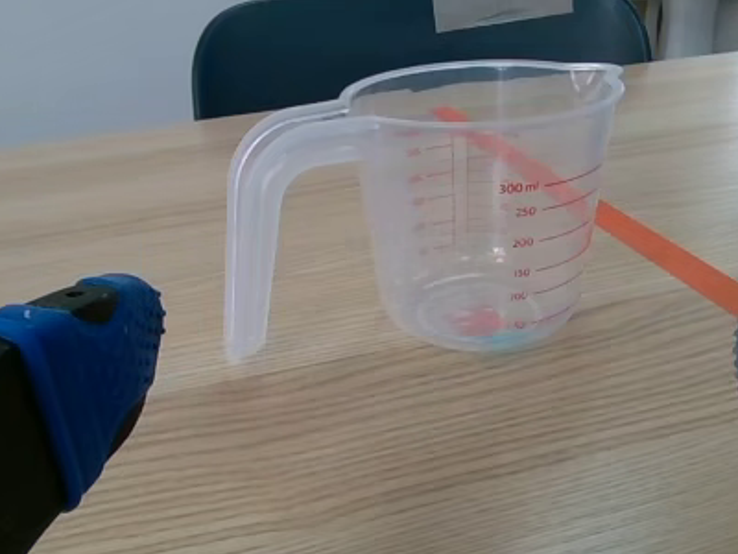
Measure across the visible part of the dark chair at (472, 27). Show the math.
True size ~ 42.1 cm
Opposite edges: (192, 64), (633, 7)
Size in the image = sqrt((633 - 192)**2 + (64 - 7)**2) = 445 px
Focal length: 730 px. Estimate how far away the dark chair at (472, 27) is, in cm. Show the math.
Distance = focal length * true size / size in the image = 730 * 42.1 / 445 = 69.1 cm
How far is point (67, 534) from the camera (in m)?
0.199
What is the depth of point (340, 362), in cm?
26.6
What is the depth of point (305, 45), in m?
0.679
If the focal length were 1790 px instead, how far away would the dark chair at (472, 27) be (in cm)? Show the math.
Distance = focal length * true size / size in the image = 1790 * 42.1 / 445 = 169.3 cm
